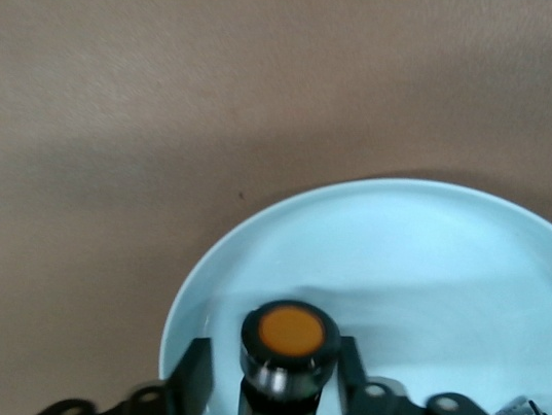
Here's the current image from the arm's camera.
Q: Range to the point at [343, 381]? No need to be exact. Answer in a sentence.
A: Measured from the camera, the point at [343, 381] is 126mm away.
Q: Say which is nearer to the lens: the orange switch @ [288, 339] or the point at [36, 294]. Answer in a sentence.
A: In the comparison between the orange switch @ [288, 339] and the point at [36, 294], the closer to the camera is the orange switch @ [288, 339].
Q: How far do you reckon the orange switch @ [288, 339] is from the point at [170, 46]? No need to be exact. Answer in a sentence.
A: The orange switch @ [288, 339] and the point at [170, 46] sit about 110mm from each other.
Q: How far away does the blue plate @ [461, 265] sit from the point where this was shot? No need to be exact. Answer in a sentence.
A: From the viewpoint of this photo, the blue plate @ [461, 265] is 140mm away.
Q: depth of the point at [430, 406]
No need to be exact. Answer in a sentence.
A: From the lens, the point at [430, 406] is about 104mm away.
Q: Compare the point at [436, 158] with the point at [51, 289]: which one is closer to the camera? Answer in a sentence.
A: For the point at [436, 158] versus the point at [51, 289], closer to the camera is the point at [436, 158].
